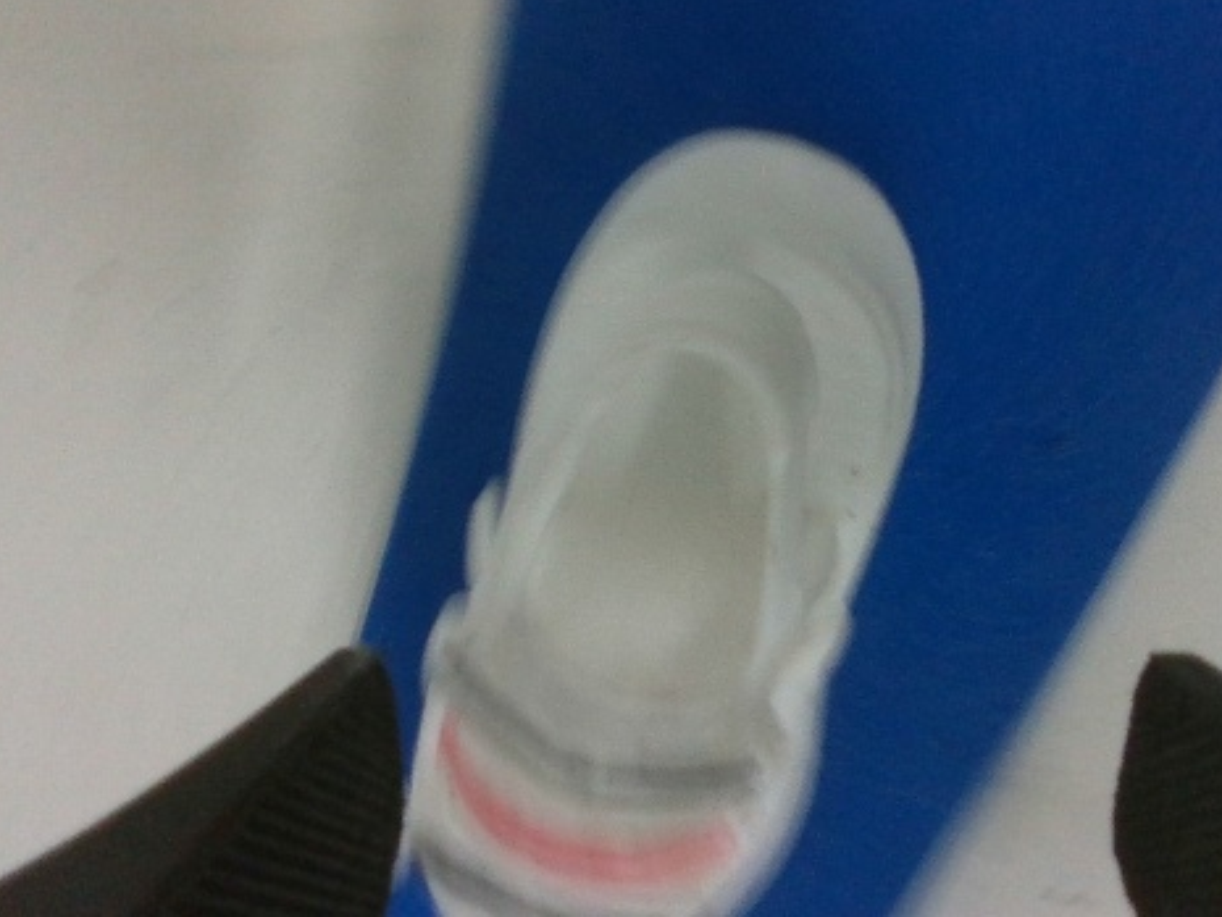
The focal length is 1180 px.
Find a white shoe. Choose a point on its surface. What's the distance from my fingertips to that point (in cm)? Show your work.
Where the fingertips would meet: at (741, 770), depth ≈ 11.9 cm
White shoe: at (637, 645), depth ≈ 17.6 cm
Ahead = object depth - fingertip depth = 17.6 - 11.9 = 5.7 cm
Right of the fingertips ≈ -1.2 cm
Down from the fingertips ≈ -0.3 cm
Straight-line distance = √(ahead² + right² + down²) = √(5.7² + (-1.2)² + (-0.3)²) = 5.8 cm
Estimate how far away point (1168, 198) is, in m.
0.151
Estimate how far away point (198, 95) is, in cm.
17.0
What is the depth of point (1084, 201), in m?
0.153
